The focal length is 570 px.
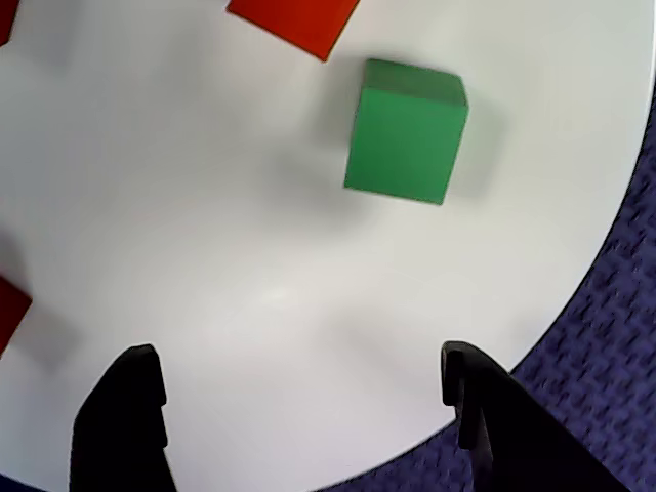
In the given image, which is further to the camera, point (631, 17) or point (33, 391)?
point (33, 391)

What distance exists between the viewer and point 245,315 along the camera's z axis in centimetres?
14.5

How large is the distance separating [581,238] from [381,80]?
7.1 centimetres

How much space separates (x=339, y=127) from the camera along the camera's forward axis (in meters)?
0.12

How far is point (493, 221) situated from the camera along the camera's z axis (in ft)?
0.45

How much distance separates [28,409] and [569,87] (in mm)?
203

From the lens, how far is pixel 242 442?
0.17 m

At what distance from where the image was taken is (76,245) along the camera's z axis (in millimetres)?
133

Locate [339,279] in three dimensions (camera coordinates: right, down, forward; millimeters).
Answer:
(-7, 9, 142)

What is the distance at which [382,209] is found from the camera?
13.4 cm

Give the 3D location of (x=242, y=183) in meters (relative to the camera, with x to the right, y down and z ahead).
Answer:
(-0.030, -0.014, 0.129)

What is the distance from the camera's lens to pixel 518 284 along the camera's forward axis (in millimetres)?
146

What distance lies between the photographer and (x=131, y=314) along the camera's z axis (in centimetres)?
14.3

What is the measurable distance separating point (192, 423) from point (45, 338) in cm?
5.6

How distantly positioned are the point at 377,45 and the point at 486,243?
56 millimetres

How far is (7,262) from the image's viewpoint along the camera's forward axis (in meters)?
0.13

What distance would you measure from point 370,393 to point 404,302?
3.3 centimetres

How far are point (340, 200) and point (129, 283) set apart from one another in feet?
0.20

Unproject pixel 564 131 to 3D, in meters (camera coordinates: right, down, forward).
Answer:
(0.047, -0.027, 0.128)
